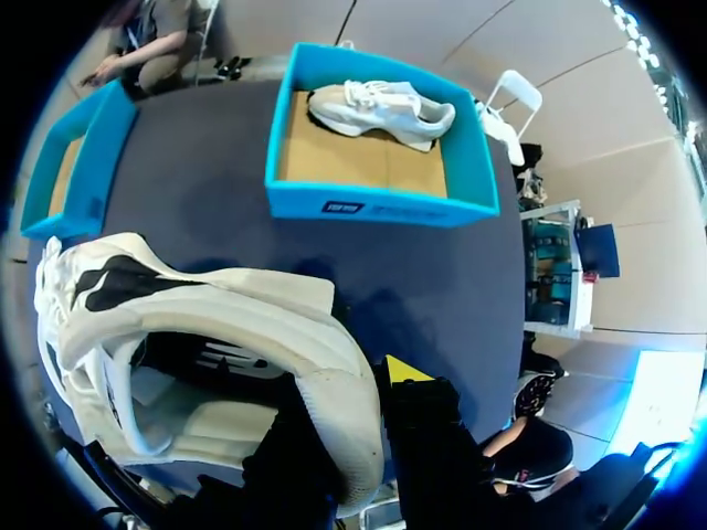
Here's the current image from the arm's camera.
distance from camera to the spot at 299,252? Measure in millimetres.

377

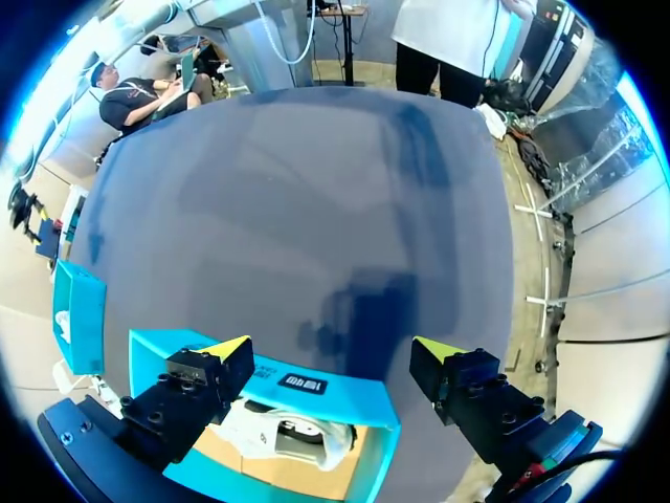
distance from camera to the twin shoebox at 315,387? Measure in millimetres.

238

